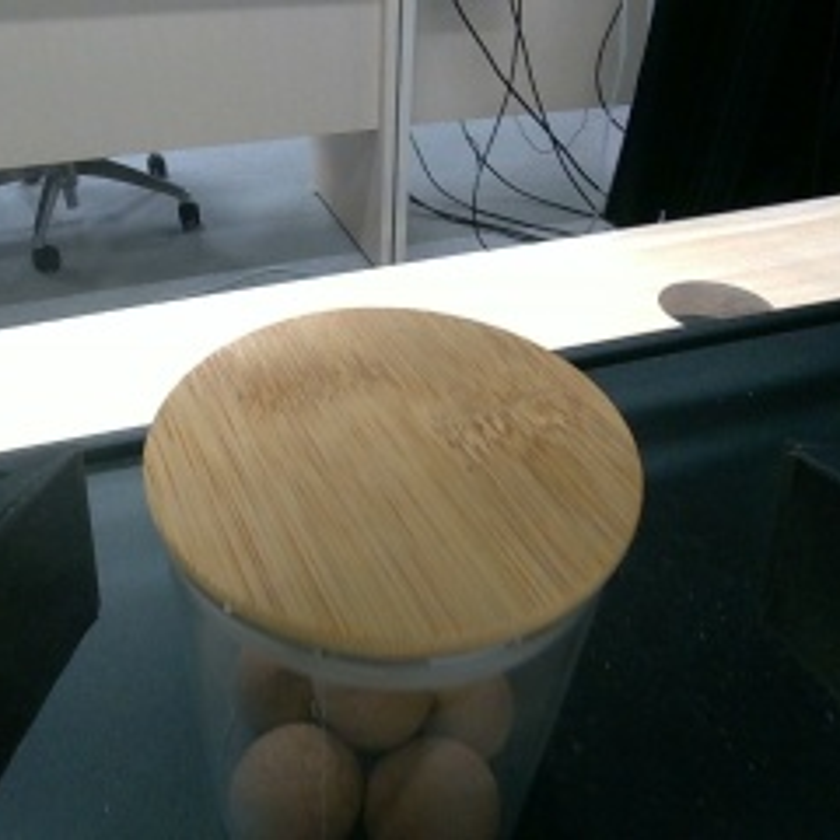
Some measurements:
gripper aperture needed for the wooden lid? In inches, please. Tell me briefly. The estimated width of the wooden lid is 2.5 inches.
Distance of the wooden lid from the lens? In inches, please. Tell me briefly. The depth of the wooden lid is 4.0 inches.
